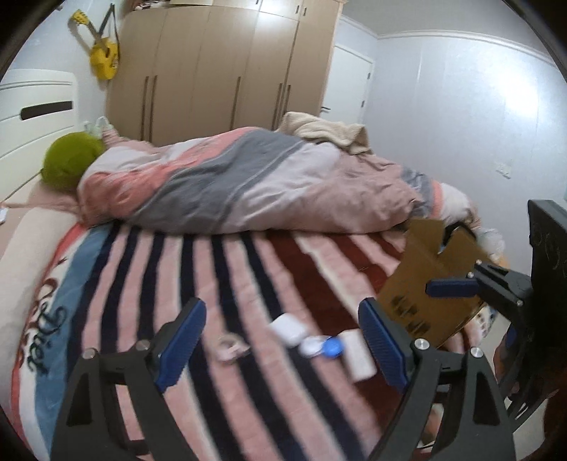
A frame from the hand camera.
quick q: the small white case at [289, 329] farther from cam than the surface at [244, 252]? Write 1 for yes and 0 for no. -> 0
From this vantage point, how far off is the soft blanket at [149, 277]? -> 337 mm
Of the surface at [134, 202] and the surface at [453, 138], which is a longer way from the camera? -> The surface at [453, 138]
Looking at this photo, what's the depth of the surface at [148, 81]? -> 1210 mm
